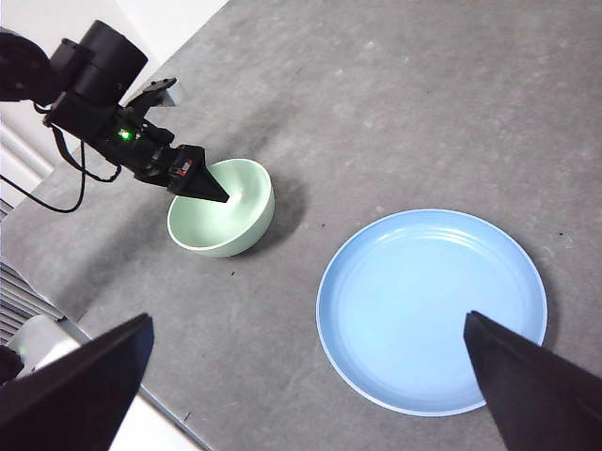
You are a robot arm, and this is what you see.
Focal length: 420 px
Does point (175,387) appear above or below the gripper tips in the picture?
Below.

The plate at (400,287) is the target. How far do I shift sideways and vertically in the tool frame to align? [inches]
3.5 in right / 5.4 in down.

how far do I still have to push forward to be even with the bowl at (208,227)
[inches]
Roughly 15.7 in.

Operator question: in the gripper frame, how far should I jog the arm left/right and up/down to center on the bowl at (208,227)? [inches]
5.0 in left / 5.1 in down.

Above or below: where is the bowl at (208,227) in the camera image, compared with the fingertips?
Above.

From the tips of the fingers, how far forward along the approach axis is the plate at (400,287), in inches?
Roughly 10.3 in.

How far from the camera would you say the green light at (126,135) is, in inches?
Roughly 17.0 in.

